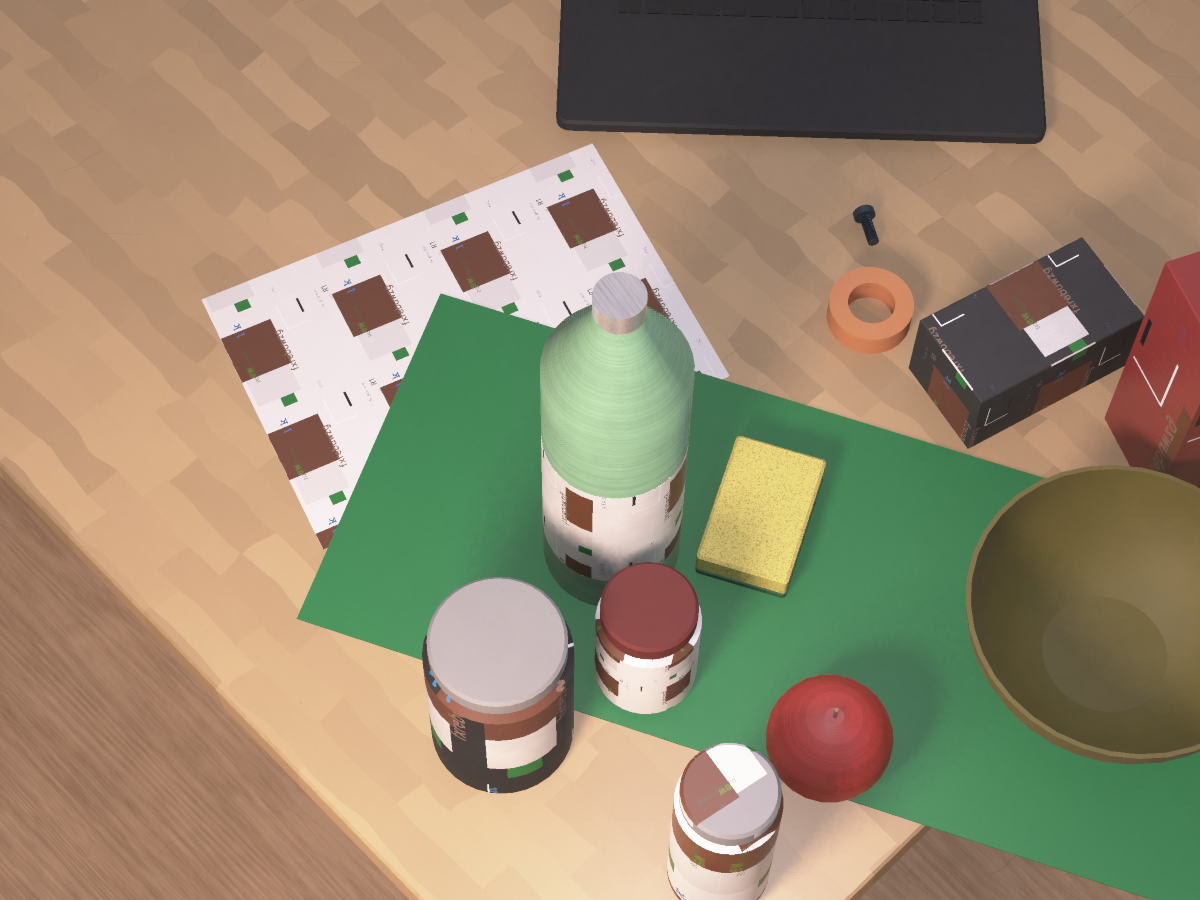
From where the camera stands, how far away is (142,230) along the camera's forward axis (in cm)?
174.6

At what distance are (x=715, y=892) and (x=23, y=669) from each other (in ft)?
3.495

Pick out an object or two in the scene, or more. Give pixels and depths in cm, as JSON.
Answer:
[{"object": "sponge", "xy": [760, 516], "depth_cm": 161.9}, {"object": "bowl", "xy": [1095, 612], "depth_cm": 161.3}]

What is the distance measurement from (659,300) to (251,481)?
0.304 metres

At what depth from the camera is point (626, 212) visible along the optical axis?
1.757 m

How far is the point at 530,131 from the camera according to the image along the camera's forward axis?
178.9cm

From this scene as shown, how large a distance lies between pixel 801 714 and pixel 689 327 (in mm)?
322

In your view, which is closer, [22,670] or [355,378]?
[355,378]

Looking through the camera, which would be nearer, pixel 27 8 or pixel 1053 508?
pixel 1053 508

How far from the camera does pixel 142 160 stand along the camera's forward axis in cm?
177.3

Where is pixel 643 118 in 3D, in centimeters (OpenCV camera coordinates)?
(3.1, -23.4, 178.0)

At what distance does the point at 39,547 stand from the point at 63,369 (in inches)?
29.51

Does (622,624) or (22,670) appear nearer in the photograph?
(622,624)

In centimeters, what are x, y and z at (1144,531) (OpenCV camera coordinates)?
(34.8, 5.2, 161.1)

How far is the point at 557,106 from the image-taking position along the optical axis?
178.6 cm

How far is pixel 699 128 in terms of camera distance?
1780 mm

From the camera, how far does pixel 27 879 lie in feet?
7.395

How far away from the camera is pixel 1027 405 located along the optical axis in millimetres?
1665
